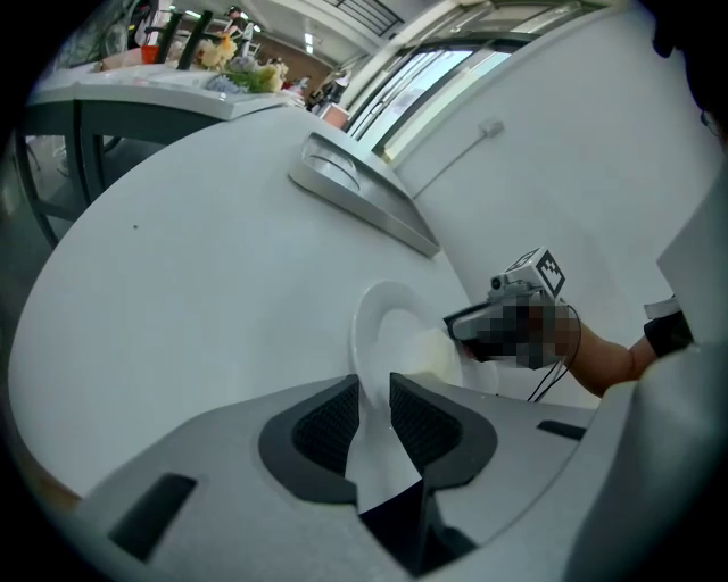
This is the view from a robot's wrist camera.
Prompt: In three-dimensional space, how far apart are the spot at (296,256) and the spot at (276,191) (centimeters)? A rough figure will do. Format: JSON
Response: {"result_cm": 9}

Prompt: Any idea how far the spot at (403,324) is from the spot at (228,193) (centimeters)? A rough figure will do. Format: JSON
Response: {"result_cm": 21}

Prompt: The spot at (232,306) and the spot at (472,189): which of them is farther from the lens? Format: JSON
Response: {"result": "spot at (472,189)"}

Prompt: Which is nearer to the camera, would you say: the spot at (296,256) or the spot at (231,263)? Format: JSON
Response: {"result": "spot at (231,263)"}

Prompt: checking depth order, the spot at (228,193) or the spot at (276,191) nearer the camera? Format: JSON
Response: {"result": "spot at (228,193)"}

